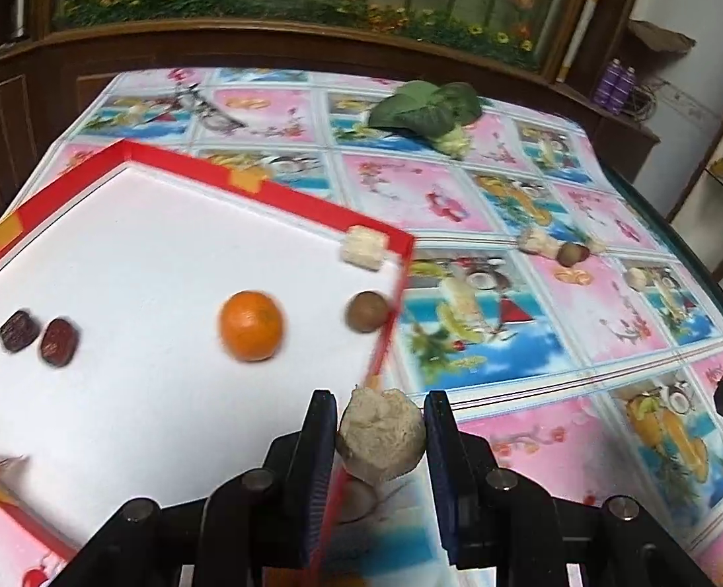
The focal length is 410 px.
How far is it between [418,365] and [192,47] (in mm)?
1147

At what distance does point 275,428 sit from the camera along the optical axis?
17.5cm

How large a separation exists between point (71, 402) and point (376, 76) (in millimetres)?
1225

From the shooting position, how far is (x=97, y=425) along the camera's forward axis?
0.491ft

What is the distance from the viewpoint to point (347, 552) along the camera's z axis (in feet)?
0.479

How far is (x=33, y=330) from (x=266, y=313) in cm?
13.3

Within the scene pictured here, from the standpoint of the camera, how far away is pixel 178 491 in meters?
0.142

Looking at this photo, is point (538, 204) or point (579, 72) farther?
point (579, 72)

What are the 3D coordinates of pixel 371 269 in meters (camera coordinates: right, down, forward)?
(0.006, -0.016, 0.268)

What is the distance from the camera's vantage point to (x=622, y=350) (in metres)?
0.272

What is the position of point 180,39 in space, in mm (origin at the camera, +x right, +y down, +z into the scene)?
(-517, -713, 906)

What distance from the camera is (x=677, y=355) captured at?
11.19 inches

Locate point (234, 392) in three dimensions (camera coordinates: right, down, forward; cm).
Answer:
(-6.0, 4.6, 18.2)

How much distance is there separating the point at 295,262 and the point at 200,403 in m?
0.112

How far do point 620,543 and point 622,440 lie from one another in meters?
0.208

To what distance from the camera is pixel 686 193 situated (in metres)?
1.010

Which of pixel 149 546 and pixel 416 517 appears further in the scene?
pixel 416 517

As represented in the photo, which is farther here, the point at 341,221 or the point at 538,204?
the point at 538,204

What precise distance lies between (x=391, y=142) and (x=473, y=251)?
187 millimetres

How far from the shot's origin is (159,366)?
0.591ft

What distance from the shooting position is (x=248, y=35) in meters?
0.953

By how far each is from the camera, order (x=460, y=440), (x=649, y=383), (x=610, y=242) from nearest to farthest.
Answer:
(x=460, y=440) < (x=649, y=383) < (x=610, y=242)

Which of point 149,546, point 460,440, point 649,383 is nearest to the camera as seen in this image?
point 149,546
